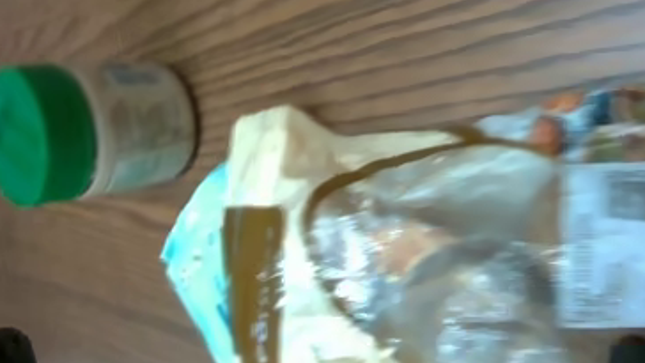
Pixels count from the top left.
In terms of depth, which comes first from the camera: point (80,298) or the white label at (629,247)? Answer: white label at (629,247)
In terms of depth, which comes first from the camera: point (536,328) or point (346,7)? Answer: point (536,328)
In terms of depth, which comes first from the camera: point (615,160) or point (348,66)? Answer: point (615,160)
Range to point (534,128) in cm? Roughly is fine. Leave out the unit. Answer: 20
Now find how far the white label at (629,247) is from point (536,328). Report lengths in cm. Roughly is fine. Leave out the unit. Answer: 4
